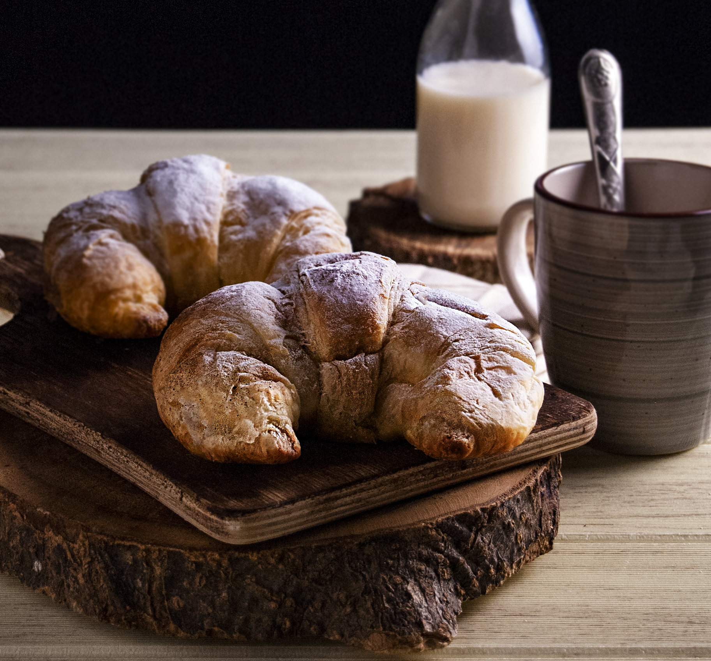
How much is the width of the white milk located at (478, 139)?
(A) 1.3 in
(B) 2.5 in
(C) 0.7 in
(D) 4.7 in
B
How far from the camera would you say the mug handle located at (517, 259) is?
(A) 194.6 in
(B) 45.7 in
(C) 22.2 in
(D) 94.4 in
C
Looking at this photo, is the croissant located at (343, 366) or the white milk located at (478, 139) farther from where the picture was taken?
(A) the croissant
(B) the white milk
B
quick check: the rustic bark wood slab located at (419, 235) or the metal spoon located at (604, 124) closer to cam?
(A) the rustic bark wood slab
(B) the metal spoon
B
